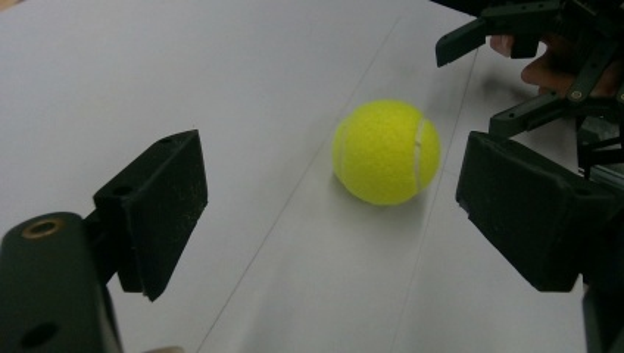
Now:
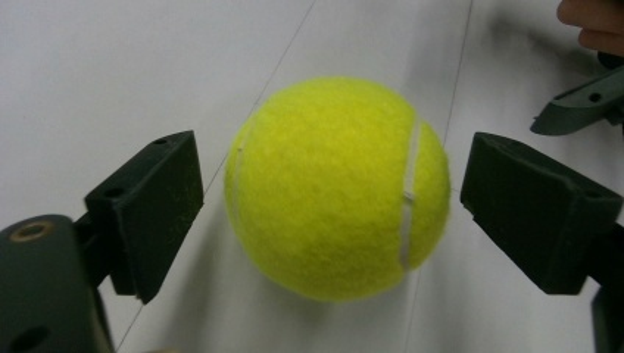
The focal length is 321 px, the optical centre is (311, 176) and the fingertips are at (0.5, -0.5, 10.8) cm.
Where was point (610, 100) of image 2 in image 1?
[519, 116]
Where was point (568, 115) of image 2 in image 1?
[501, 126]
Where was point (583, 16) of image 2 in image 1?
[536, 78]
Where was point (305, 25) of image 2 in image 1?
[364, 79]
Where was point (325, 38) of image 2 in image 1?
[376, 87]
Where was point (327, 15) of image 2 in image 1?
[377, 73]
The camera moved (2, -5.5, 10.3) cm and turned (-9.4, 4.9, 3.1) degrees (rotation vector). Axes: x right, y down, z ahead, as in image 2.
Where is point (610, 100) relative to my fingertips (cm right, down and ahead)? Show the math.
In image 1: (519, 116)
Lens distortion: small
Corrected for the turn = (519, 116) rotated by (9.4, -4.9, -3.1) degrees = (486, 53)
Shift in x = 486 - 610 = -124 px
Pixels from centre = 486 - 311 = 175 px
Depth = (focal length · move right - pixels from centre · move ahead) / shift = (321 · 2 - 175 · 10.3) / (-124) = (642 - 1802.5) / (-124) = -1160.5 / (-124) = 9.4 cm
Right of the camera = (x - centre x) · depth / focal length = (610 - 311) · 9.4 / 321 = 8.8 cm
Down from the camera = (y - centre y) · depth / focal length = (100 - 176) · 9.4 / 321 = -2.2 cm
From the fingertips = (right, down, depth) - fingertips = (8.8, -2.2, 9.4) - (0.5, -0.5, 10.8) = (8.3, -1.7, -1.4) cm
Would the fingertips close on that exact spot? no
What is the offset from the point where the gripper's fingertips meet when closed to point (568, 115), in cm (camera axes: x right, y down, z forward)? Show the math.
In image 1: (501, 126)
Lens distortion: small
Corrected for the turn = (501, 126) rotated by (9.4, -4.9, -3.1) degrees = (468, 64)
Shift in x = 468 - 568 = -100 px
Pixels from centre = 468 - 311 = 157 px
Depth = (focal length · move right - pixels from centre · move ahead) / shift = (321 · 2 - 157 · 10.3) / (-100) = (642 - 1617.1) / (-100) = -975.1 / (-100) = 9.8 cm
Right of the camera = (x - centre x) · depth / focal length = (568 - 311) · 9.8 / 321 = 7.8 cm
Down from the camera = (y - centre y) · depth / focal length = (115 - 176) · 9.8 / 321 = -1.9 cm
From the fingertips = (right, down, depth) - fingertips = (7.8, -1.9, 9.8) - (0.5, -0.5, 10.8) = (7.3, -1.4, -1.0) cm
Would the fingertips close on that exact spot? no
